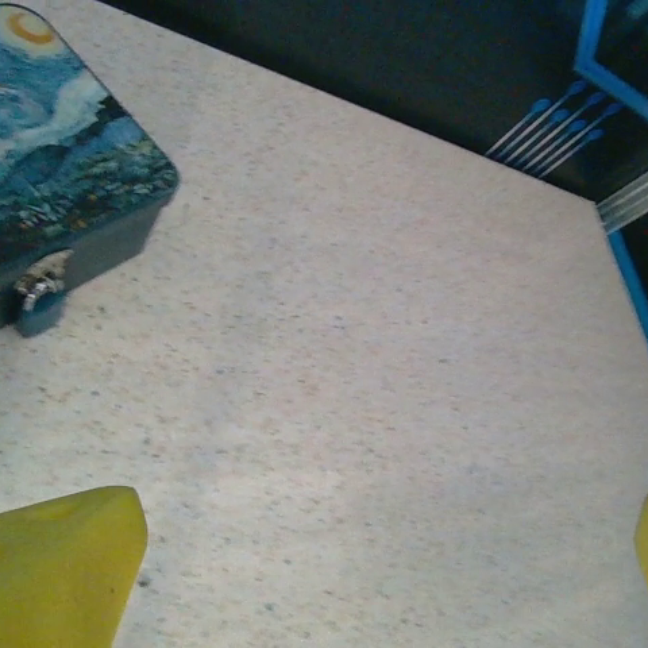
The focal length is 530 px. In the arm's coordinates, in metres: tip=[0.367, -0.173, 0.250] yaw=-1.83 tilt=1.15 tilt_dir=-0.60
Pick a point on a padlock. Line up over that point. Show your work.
Padlock: at (39, 300)
Going straight down, the gripper lands at: (104, 596)
Gap right in the picture ≈ -0.073 m
Gap up in the picture ≈ 0.130 m
Picture right, in the arm's axes = (cos(yaw), sin(yaw)) = (cos(-1.83), sin(-1.83)) = (-0.256, -0.967)
Picture up, in the arm's axes = (-sin(yaw), cos(yaw)) = (0.967, -0.256)
Move = gap right · picture right + gap up · picture up = -0.073 · (-0.256, -0.967) + 0.130 · (0.967, -0.256) = (0.144, 0.037) m
Goal = tip + move = (0.367, -0.173) + (0.144, 0.037) = (0.511, -0.136) m
Length of the move = √(0.144² + 0.037²) = 0.149 m
Lined up before the move (within 0.02 m)? 0.149 ≥ 0.02, so no
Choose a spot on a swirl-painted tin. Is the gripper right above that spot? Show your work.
Swirl-painted tin: at (31, 164)
Going straight down, the gripper lands at: (104, 596)
Gap right in the picture ≈ -0.096 m
Gap up in the picture ≈ 0.173 m
Picture right, in the arm's axes = (cos(yaw), sin(yaw)) = (cos(-1.83), sin(-1.83)) = (-0.256, -0.967)
Picture up, in the arm's axes = (-sin(yaw), cos(yaw)) = (0.967, -0.256)
Move = gap right · picture right + gap up · picture up = -0.096 · (-0.256, -0.967) + 0.173 · (0.967, -0.256) = (0.192, 0.049) m
Goal = tip + move = (0.367, -0.173) + (0.192, 0.049) = (0.559, -0.124) m
Length of the move = √(0.192² + 0.049²) = 0.198 m
Lined up (within 0.02 m)? 0.198 ≥ 0.02, so no
